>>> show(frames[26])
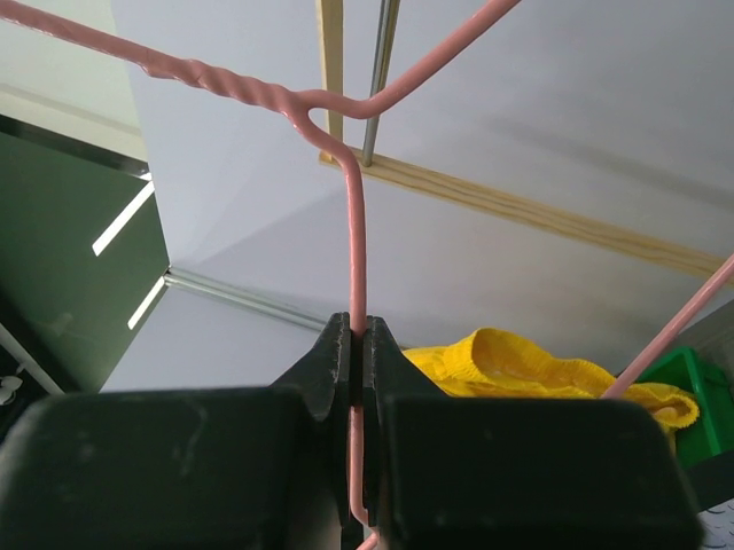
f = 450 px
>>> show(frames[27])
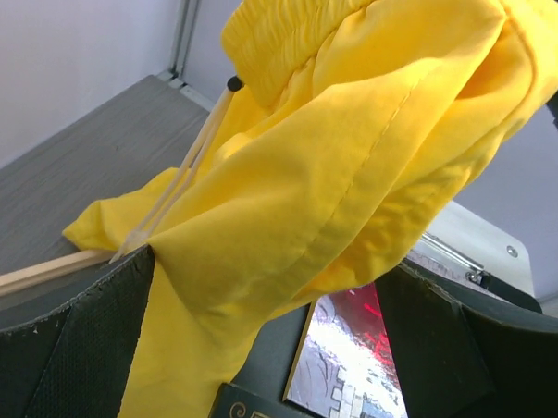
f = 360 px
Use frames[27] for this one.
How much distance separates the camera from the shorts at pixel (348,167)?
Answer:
~3.6 inches
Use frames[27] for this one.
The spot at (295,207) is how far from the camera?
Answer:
~3.8 inches
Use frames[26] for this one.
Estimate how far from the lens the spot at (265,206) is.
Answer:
~29.9 inches
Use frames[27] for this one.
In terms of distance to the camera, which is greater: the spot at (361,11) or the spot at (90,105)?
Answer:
the spot at (90,105)
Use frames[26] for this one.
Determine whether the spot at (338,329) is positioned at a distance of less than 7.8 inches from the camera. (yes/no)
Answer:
yes
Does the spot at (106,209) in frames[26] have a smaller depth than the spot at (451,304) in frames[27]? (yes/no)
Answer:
no
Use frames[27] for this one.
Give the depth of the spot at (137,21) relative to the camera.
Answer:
~25.2 inches
